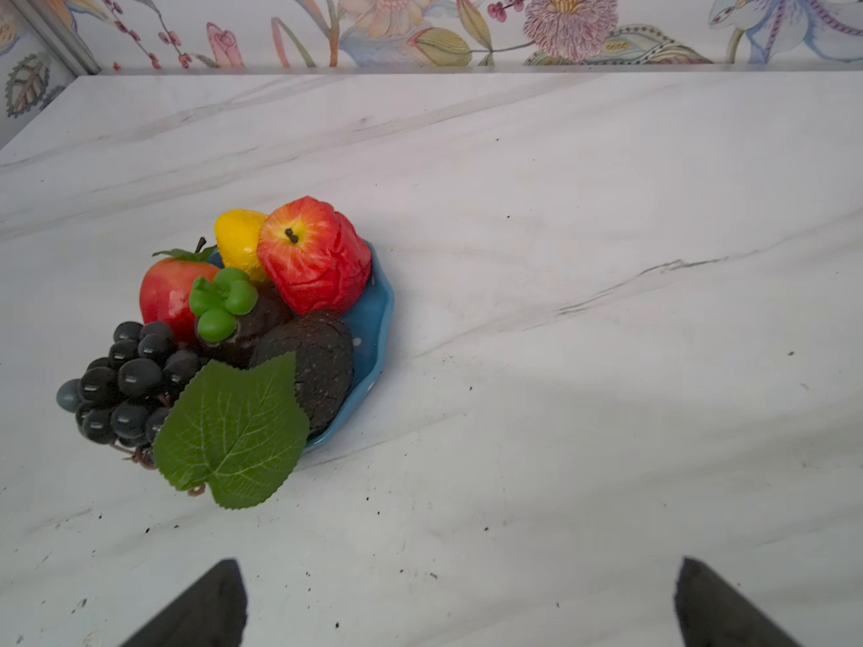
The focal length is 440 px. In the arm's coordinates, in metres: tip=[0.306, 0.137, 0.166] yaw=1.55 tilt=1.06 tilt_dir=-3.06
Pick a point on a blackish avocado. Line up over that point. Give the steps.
Blackish avocado: at (313, 337)
Where the gripper would land: (513, 630)
Error right in the picture ≈ -0.103 m
Error up in the picture ≈ 0.134 m
Picture right, in the arm's axes = (cos(yaw), sin(yaw)) = (cos(1.55), sin(1.55)) = (0.021, 1.000)
Picture up, in the arm's axes = (-sin(yaw), cos(yaw)) = (-1.000, 0.021)
Move = error right × picture right + error up × picture up = -0.103 × (0.021, 1.000) + 0.134 × (-1.000, 0.021) = (-0.136, -0.100) m
New position = tip + move = (0.306, 0.137) + (-0.136, -0.100) = (0.170, 0.037) m
Distance to move = √((-0.136)² + (-0.100)²) = 0.169 m
Lined up already (within 0.02 m)? 0.169 ≥ 0.02, so no
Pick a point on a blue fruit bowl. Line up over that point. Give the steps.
Blue fruit bowl: at (366, 318)
Where the gripper would land: (513, 630)
Error right in the picture ≈ -0.093 m
Error up in the picture ≈ 0.178 m
Picture right, in the arm's axes = (cos(yaw), sin(yaw)) = (cos(1.55), sin(1.55)) = (0.021, 1.000)
Picture up, in the arm's axes = (-sin(yaw), cos(yaw)) = (-1.000, 0.021)
Move = error right × picture right + error up × picture up = -0.093 × (0.021, 1.000) + 0.178 × (-1.000, 0.021) = (-0.180, -0.089) m
New position = tip + move = (0.306, 0.137) + (-0.180, -0.089) = (0.126, 0.048) m
Distance to move = √((-0.180)² + (-0.089)²) = 0.201 m
Lined up already (within 0.02 m)? 0.201 ≥ 0.02, so no
